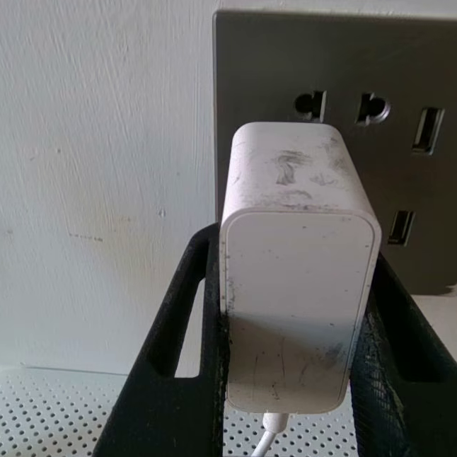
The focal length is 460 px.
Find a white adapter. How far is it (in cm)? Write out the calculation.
Position in the image: (301, 234)
Edge pixels: (220, 266), (373, 270)
Size in the image = sqrt((373 - 220)^2 + (270 - 266)^2) = 153 px
True size: about 3.0 cm
Distance = focal length * true size / size in the image = 460 * 3.0 / 153 = 9.0 cm
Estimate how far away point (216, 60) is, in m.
0.130
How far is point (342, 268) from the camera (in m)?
0.091
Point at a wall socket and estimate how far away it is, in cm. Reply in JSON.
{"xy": [424, 85], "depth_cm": 12.9}
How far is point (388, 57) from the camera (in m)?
0.126
